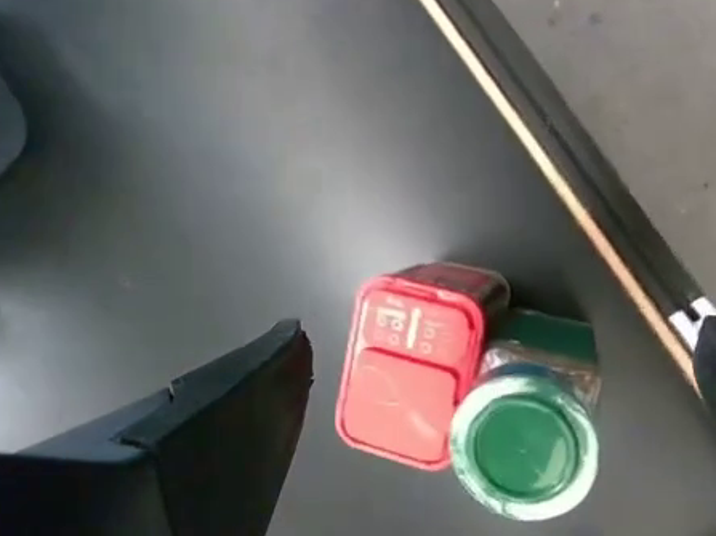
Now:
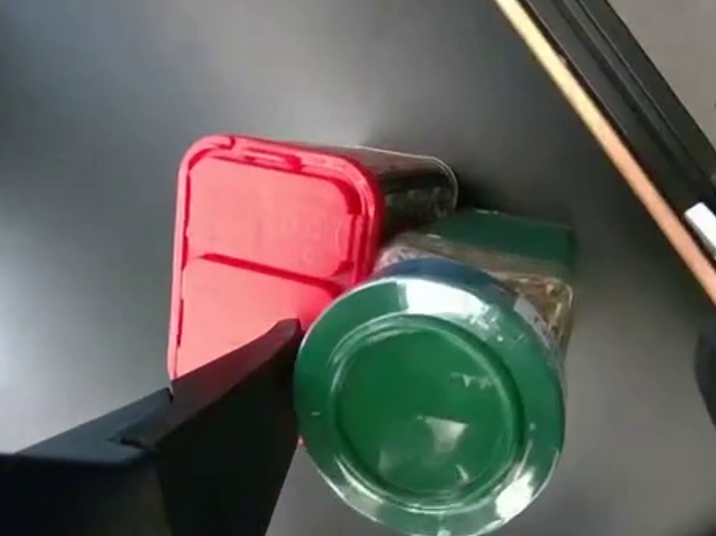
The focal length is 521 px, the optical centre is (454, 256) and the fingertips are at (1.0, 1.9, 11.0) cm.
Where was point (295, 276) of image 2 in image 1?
[433, 365]
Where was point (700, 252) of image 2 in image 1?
[680, 345]
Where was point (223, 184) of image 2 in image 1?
[386, 308]
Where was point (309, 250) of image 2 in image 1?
[442, 350]
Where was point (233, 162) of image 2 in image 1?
[394, 294]
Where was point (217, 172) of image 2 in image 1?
[382, 300]
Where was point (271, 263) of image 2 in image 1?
[417, 357]
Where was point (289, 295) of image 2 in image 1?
[429, 377]
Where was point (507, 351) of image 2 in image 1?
[569, 413]
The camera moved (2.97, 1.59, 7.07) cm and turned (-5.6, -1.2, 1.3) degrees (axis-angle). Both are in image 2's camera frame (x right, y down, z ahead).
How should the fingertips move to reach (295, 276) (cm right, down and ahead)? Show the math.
In image 1: (433, 365)
Lens distortion: small
Corrected for the turn = (433, 365) rotated by (5.6, 1.2, -1.3) degrees = (446, 313)
Parallax in x = 446 - 295 = 151 px
Pixels from centre = 446 - 454 = -8 px
Depth = (focal length * move right - pixels from centre * move ahead) / parallax = (521 * 2.97 - (-8) * 7.07) / 151 = (1547.37 - (-56.56)) / 151 = 1603.93 / 151 = 10.6 cm
Right of the camera = (x - centre x) * depth / focal length = (295 - 454) * 10.6 / 521 = -3.2 cm
Down from the camera = (y - centre y) * depth / focal length = (276 - 256) * 10.6 / 521 = 0.4 cm
Offset = (right, down, depth) - fingertips = (-3.2, 0.4, 10.6) - (1.0, 1.9, 11.0) = (-4.2, -1.5, -0.4) cm
Is that point where the fingertips would close? maybe
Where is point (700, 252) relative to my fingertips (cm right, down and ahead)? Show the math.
In image 1: (680, 345)
Lens distortion: small
Corrected for the turn = (680, 345) rotated by (5.6, 1.2, -1.3) degrees = (692, 289)
Parallax in y = 289 - 252 = 37 px
Pixels from centre = 289 - 256 = 33 px
Depth = (focal length * move down - pixels from centre * move ahead) / parallax = (521 * 1.59 - 33 * 7.07) / 37 = (828.39 - 233.31) / 37 = 595.08 / 37 = 16.1 cm
Right of the camera = (x - centre x) * depth / focal length = (700 - 454) * 16.1 / 521 = 7.6 cm
Down from the camera = (y - centre y) * depth / focal length = (252 - 256) * 16.1 / 521 = -0.1 cm
Offset = (right, down, depth) - fingertips = (7.6, -0.1, 16.1) - (1.0, 1.9, 11.0) = (6.6, -2.0, 5.1) cm
Is that point where the fingertips would close? no
